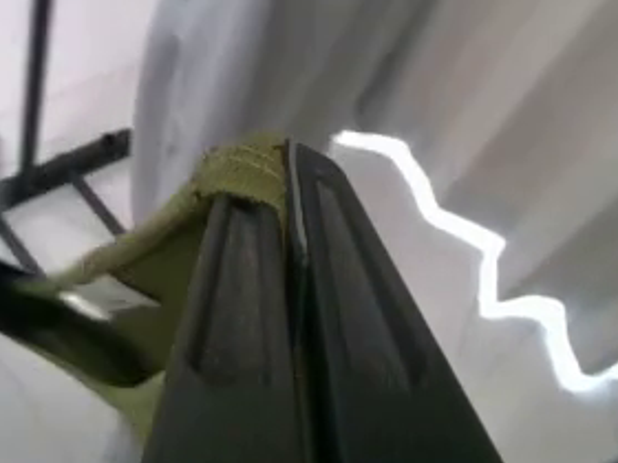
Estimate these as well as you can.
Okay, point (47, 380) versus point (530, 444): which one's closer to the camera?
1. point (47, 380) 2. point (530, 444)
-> 1.
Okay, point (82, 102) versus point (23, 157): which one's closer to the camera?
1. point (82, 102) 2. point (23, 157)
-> 2.
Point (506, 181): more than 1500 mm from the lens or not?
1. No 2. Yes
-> 1.
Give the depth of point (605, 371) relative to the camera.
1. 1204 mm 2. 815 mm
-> 1.
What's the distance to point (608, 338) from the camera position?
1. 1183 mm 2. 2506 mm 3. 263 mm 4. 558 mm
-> 1.
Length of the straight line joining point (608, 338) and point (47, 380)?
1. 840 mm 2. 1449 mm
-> 1.
